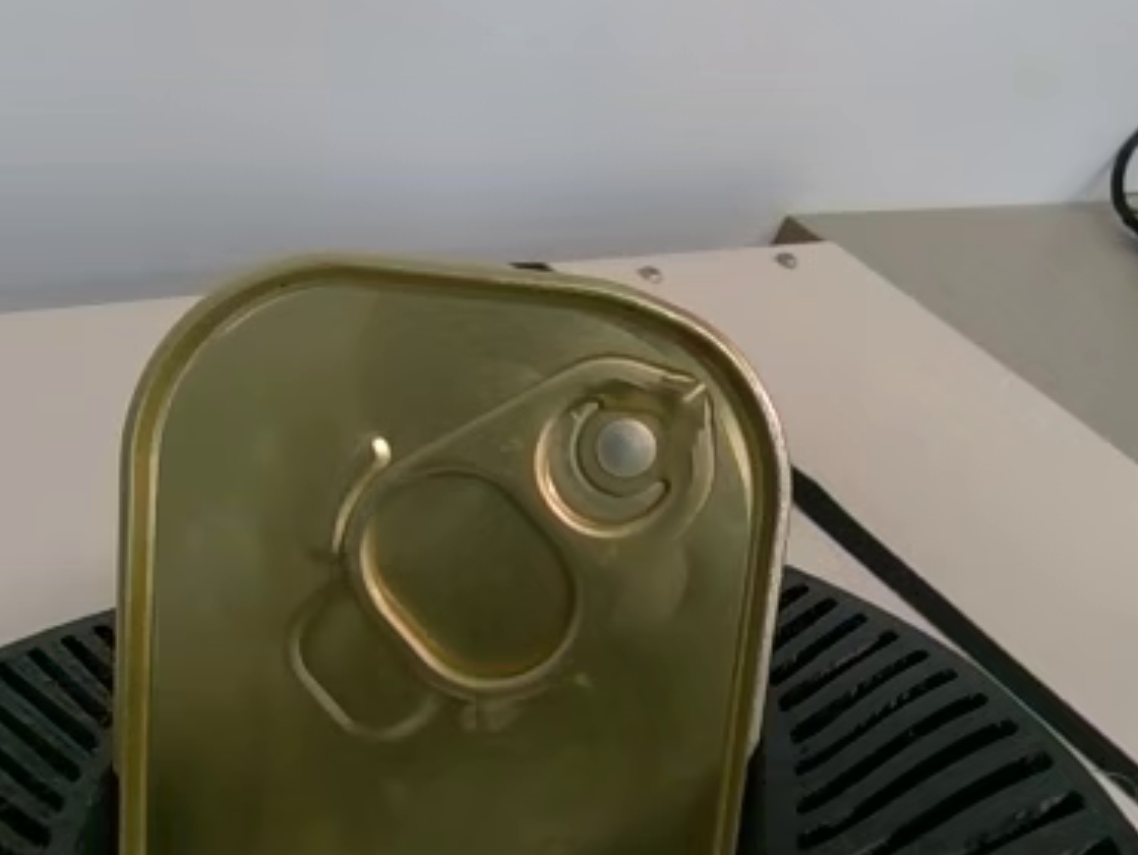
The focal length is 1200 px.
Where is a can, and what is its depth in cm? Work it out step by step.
Location: (453, 514)
Endpoints: (120, 782), (740, 800)
Size in pixels = √((740 - 120)² + (800 - 782)²) = 620 px
True size ≈ 5.2 cm
Depth = focal length · true size / size in pixels = 1200 · 5.2 / 620 = 10.1 cm
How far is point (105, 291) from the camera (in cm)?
51.9
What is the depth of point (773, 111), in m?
0.764
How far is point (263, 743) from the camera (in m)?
0.100
